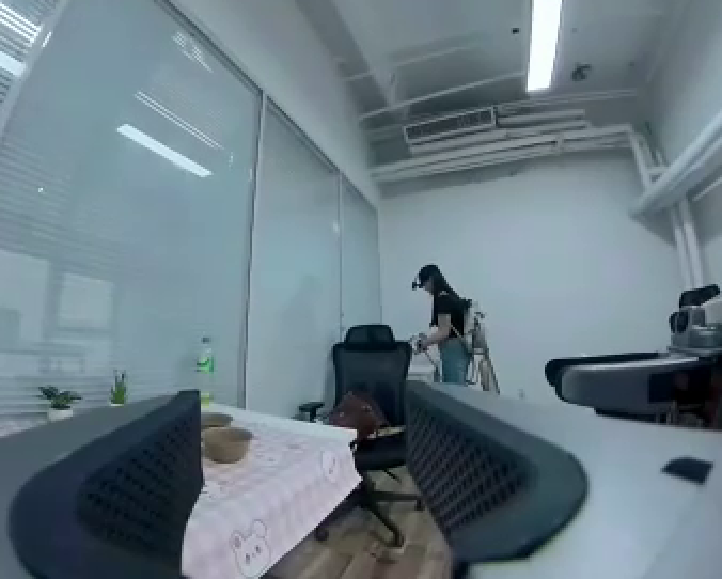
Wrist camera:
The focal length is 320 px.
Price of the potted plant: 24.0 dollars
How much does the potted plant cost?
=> 24.0 dollars
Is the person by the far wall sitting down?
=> No, they're standing.
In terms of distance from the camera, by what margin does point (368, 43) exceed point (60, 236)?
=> 1.66 m.
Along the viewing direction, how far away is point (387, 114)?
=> 3.34 m.
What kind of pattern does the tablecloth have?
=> It has a pale pink and white checked pattern with cartoon animal faces.
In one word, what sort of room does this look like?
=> Office
